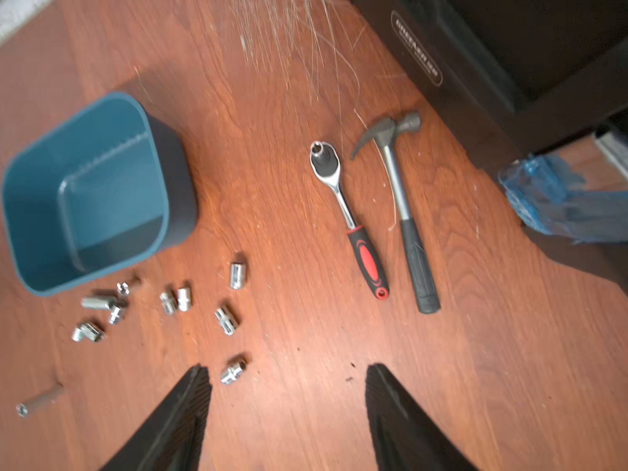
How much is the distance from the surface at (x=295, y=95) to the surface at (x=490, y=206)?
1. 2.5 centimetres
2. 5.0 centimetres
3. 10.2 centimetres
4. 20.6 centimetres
4.

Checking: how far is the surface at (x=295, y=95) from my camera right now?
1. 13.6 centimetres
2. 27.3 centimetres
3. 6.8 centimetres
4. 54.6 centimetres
2.

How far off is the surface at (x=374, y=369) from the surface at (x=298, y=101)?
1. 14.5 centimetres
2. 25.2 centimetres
2.

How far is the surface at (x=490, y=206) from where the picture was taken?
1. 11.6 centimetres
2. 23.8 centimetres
2.

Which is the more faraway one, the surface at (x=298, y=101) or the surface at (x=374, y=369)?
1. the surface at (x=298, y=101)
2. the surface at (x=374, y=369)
1.

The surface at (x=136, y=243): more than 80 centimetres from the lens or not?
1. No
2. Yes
1.

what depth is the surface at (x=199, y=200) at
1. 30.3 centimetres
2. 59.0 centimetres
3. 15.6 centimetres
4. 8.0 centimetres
1.

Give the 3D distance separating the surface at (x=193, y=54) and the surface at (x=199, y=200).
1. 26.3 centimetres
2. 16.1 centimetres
2.

